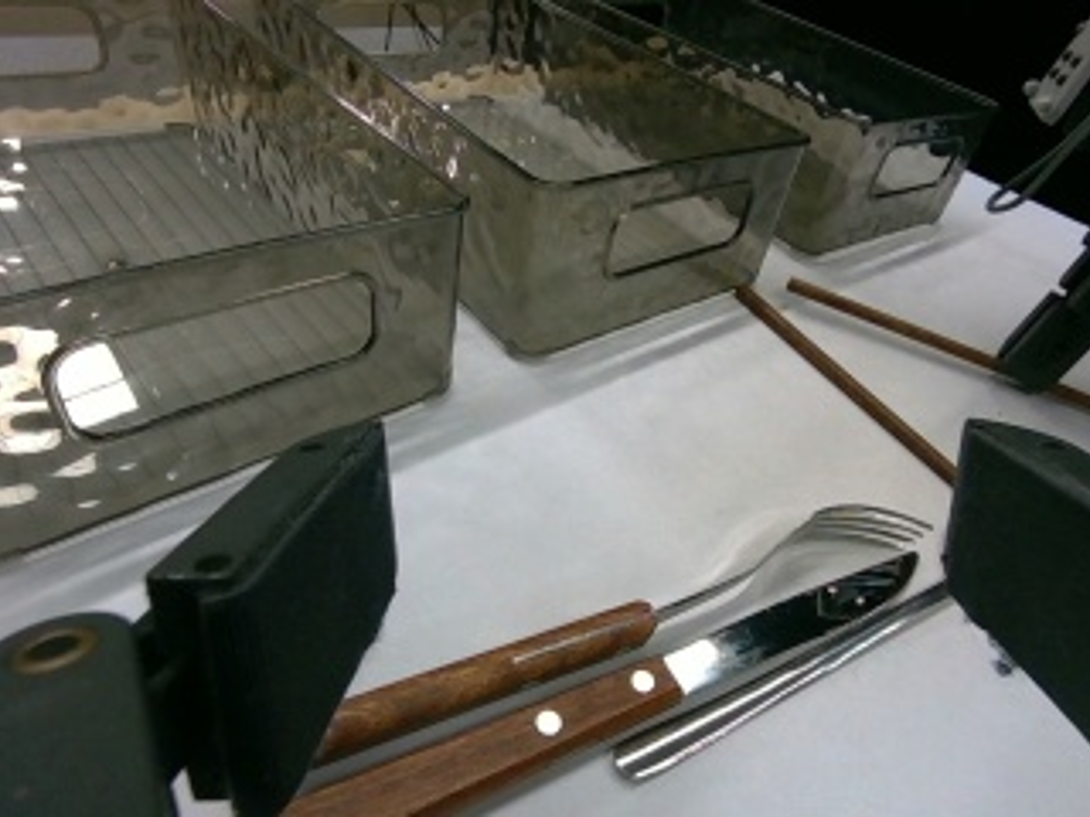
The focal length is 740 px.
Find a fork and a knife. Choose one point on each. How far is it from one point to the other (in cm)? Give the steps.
Fork: at (441, 692), depth ≈ 17.5 cm
Knife: at (454, 774), depth ≈ 16.5 cm
Gap in the image plane ≈ 1.6 cm
Depth gap = 17.5 - 16.5 = 1.0 cm
Distance = √(gap in the image plane² + depth gap²) = √(1.6² + 1.0²) = 1.9 cm
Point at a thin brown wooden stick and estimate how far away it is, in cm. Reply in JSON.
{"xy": [802, 287], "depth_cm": 37.3}
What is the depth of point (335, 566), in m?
0.080
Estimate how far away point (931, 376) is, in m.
0.343
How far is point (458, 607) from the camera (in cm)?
20.7
